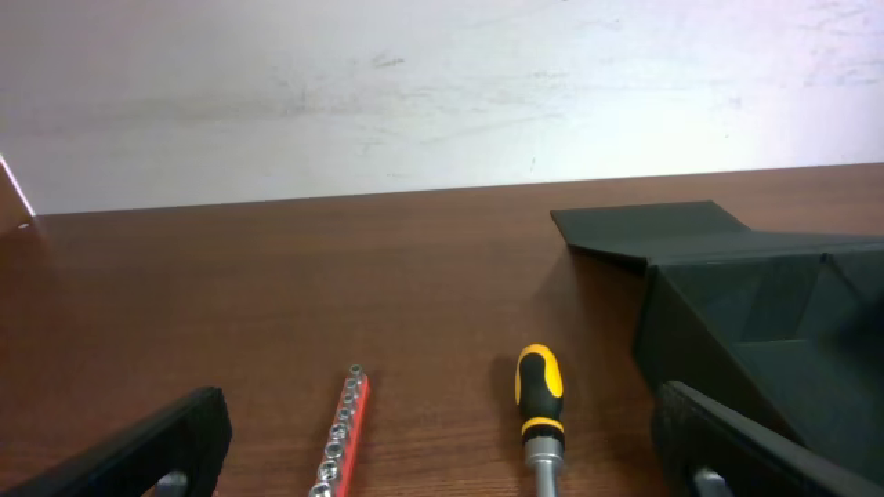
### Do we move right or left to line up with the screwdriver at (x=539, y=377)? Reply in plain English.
In this image, the screwdriver at (x=539, y=377) sits on the gripper's right.

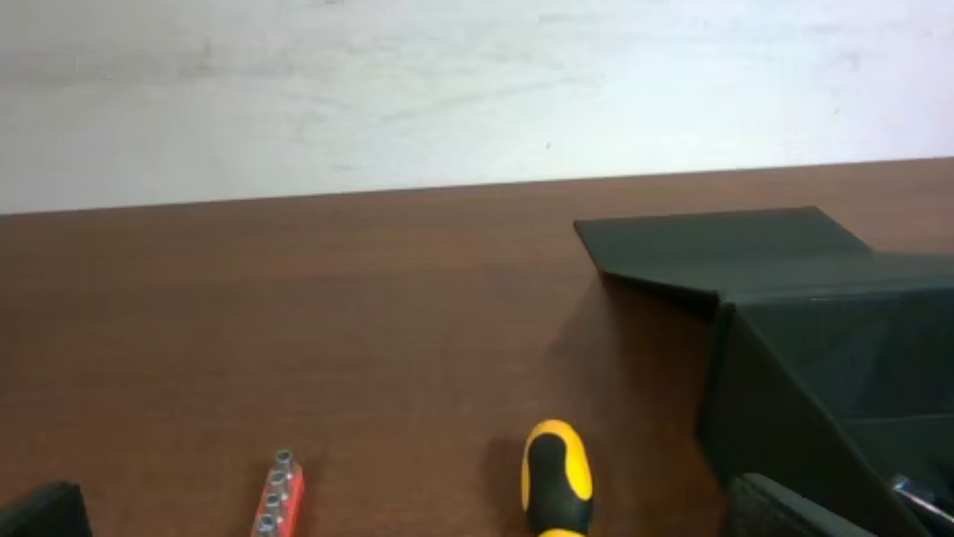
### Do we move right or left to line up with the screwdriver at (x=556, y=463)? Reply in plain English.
In this image, the screwdriver at (x=556, y=463) sits on the gripper's right.

